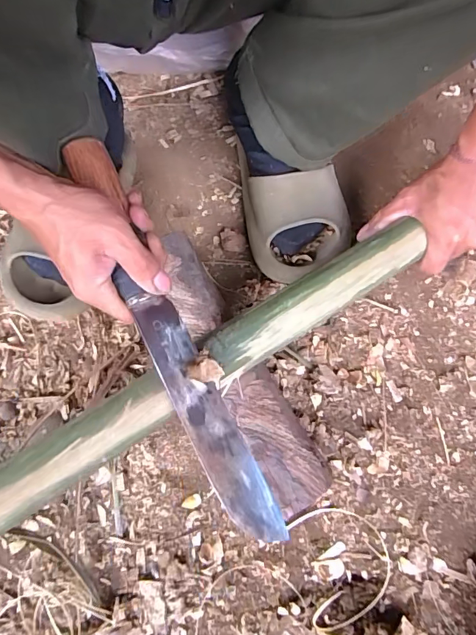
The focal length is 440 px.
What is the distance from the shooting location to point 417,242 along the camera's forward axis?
0.401 metres

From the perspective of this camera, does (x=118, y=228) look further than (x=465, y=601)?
No

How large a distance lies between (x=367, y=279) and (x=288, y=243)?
9.4 cm

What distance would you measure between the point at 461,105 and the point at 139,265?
0.469 metres

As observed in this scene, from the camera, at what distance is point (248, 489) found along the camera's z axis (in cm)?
33.3

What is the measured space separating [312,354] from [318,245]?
0.379 feet

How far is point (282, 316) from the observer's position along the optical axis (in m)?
0.369

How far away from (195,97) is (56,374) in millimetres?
383

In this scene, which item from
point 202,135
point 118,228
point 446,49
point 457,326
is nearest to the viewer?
point 446,49

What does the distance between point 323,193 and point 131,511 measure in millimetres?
364

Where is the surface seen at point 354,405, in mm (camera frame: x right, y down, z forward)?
(115, 87, 432)

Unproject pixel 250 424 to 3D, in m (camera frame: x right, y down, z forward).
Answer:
(0.011, 0.091, 0.374)

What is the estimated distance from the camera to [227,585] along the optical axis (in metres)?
0.384

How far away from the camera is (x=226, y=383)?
0.358m

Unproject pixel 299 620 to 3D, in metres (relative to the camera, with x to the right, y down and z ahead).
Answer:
(0.053, 0.258, 0.372)

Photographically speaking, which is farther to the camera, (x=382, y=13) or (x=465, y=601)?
(x=465, y=601)

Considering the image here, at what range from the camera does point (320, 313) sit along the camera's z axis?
1.253ft

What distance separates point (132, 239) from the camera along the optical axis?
31.2cm

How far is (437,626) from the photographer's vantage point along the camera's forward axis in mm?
372

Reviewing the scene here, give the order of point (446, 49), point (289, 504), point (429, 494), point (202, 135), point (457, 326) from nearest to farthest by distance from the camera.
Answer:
point (446, 49) → point (289, 504) → point (429, 494) → point (457, 326) → point (202, 135)

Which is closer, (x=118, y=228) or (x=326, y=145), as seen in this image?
(x=118, y=228)

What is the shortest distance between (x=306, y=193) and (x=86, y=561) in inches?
15.99

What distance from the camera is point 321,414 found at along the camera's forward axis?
0.432 meters
